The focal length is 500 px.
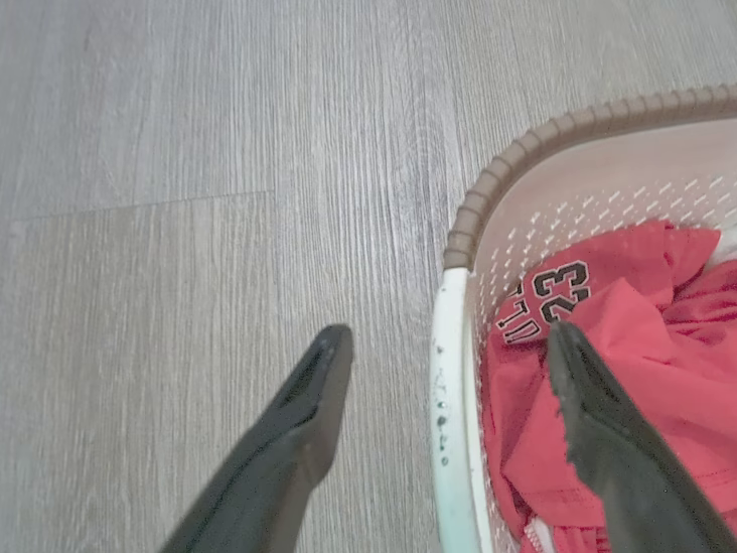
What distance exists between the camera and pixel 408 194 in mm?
340

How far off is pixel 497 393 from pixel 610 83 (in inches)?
10.05

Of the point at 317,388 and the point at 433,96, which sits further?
the point at 433,96

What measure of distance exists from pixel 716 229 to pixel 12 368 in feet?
1.429

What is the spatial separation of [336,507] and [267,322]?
119mm

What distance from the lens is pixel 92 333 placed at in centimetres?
34.6

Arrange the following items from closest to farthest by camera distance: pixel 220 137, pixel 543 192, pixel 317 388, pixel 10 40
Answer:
pixel 317 388 < pixel 543 192 < pixel 220 137 < pixel 10 40

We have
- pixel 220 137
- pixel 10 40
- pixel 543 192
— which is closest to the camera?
pixel 543 192

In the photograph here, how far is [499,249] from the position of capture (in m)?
0.212

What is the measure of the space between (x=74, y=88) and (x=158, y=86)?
0.065m

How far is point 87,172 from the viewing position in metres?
0.385

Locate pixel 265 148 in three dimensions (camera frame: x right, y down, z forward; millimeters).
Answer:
(-72, -92, 369)

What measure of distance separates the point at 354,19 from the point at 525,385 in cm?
31.0

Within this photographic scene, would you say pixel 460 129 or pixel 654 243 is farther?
pixel 460 129

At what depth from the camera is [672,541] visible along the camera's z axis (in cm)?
5.6

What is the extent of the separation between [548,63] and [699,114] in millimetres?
200

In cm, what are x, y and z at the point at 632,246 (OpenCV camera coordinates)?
(13.5, -1.6, 23.3)

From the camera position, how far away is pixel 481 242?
0.180 m

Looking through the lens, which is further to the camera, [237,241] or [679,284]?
[237,241]

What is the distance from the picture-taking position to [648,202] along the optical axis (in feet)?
0.738

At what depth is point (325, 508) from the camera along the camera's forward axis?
0.289m

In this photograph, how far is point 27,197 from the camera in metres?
0.387

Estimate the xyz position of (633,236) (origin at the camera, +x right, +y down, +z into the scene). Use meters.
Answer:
(0.136, -0.021, 0.235)
